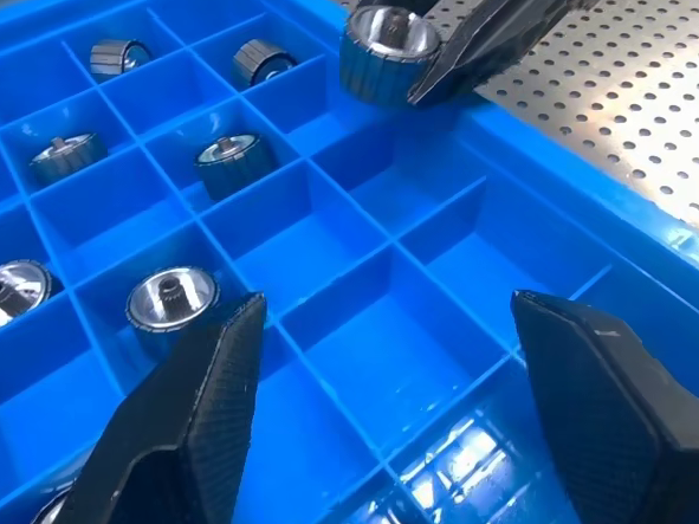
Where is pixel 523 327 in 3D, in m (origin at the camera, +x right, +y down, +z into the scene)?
(0.038, 0.014, 0.101)

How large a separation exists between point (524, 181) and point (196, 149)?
0.15 metres

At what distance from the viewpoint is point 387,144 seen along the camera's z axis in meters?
0.22

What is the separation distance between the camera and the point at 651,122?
0.845ft

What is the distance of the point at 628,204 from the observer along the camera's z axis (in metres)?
0.15

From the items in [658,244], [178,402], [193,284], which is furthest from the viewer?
[193,284]

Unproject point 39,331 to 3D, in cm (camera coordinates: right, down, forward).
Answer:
(-11.2, 2.5, 16.1)

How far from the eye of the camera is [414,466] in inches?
5.85

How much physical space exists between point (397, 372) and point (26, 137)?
206 millimetres

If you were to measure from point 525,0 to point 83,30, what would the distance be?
23.2cm

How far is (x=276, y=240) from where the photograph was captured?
208 mm

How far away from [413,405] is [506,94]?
0.20 metres

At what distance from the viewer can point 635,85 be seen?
0.28 metres

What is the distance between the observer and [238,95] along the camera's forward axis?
0.716 feet

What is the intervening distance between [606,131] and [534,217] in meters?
0.12

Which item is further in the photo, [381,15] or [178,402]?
[381,15]

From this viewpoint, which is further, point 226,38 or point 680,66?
point 680,66

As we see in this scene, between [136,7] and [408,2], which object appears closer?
[408,2]

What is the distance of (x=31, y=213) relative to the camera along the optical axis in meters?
0.18

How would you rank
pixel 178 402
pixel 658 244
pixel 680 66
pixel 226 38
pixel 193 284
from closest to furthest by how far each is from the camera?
pixel 178 402, pixel 658 244, pixel 193 284, pixel 226 38, pixel 680 66

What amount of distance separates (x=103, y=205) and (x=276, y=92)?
9.8cm

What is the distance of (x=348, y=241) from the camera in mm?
197

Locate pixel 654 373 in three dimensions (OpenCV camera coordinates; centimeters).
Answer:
(4.6, 1.7, 6.9)
